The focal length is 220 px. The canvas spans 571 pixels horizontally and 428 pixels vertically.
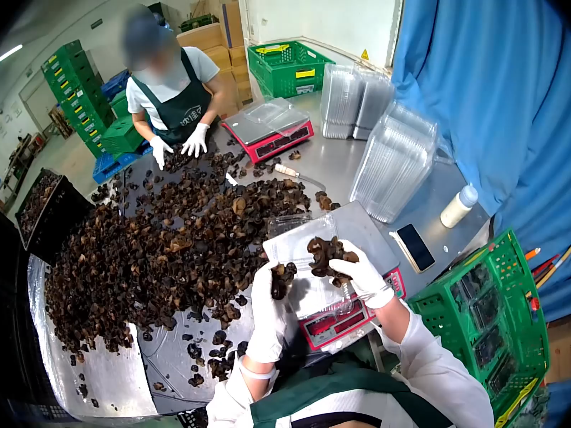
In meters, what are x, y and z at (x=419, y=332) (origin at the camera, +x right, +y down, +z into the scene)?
(0.251, 0.221, 0.313)

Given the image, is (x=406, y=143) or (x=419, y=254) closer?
(x=406, y=143)

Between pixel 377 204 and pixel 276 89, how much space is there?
933mm

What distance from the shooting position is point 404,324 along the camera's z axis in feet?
1.077

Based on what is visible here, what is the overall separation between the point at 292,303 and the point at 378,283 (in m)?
0.215

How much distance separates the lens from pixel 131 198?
826mm

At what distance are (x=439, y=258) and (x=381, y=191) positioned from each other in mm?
328

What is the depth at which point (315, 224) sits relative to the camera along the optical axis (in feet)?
1.892

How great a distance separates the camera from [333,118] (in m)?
0.822

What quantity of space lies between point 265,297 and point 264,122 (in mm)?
673

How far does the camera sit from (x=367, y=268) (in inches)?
14.44

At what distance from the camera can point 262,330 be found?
34.1 cm

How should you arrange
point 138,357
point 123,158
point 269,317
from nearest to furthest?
point 269,317 < point 138,357 < point 123,158

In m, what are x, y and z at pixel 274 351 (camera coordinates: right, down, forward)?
(-0.020, 0.236, 0.326)

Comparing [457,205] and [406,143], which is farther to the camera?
[457,205]

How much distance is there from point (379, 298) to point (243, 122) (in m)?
0.794

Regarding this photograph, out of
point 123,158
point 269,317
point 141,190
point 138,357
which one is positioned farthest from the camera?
point 123,158

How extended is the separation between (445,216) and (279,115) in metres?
0.754

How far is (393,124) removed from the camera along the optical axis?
0.528m

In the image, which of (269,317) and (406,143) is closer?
(269,317)

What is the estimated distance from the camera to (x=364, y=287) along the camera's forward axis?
359 mm

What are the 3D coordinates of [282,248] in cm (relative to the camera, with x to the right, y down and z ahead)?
(-0.8, 8.7, 54.7)

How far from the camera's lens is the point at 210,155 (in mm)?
891
